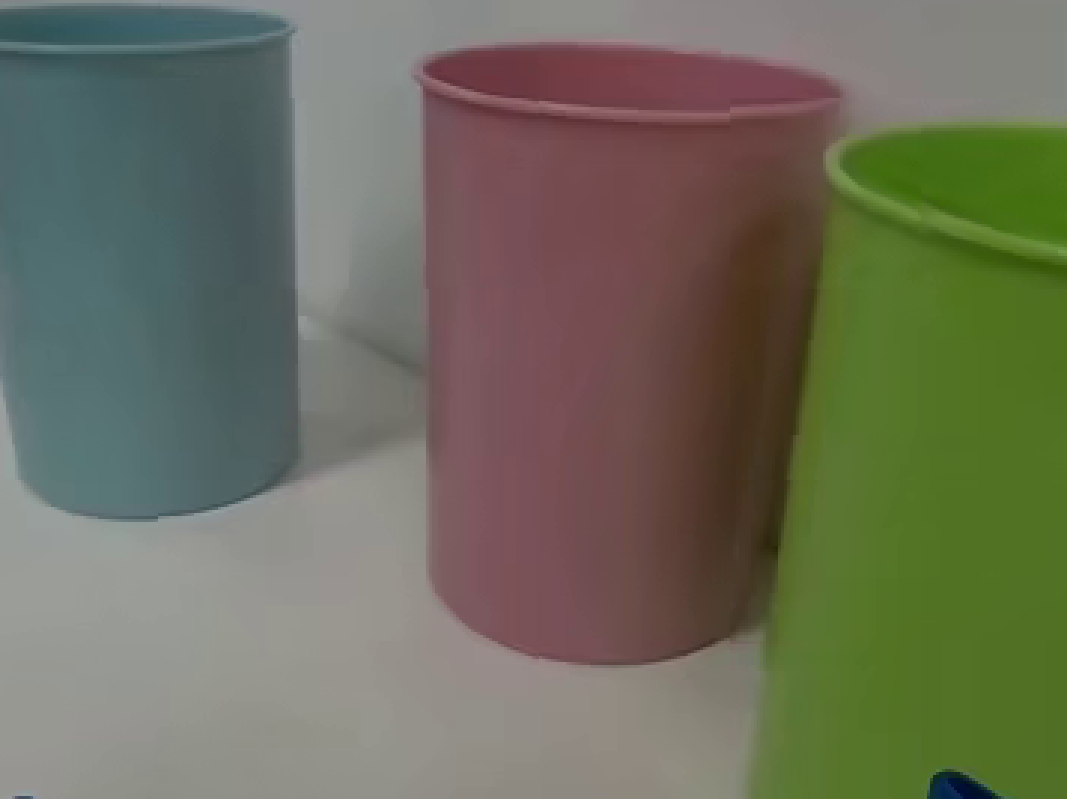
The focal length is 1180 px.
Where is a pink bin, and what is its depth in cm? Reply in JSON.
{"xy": [615, 389], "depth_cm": 42.2}
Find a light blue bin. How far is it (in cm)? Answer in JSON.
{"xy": [129, 260], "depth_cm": 51.4}
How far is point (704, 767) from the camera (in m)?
0.428
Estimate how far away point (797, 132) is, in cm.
39.1
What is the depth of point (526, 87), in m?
0.512
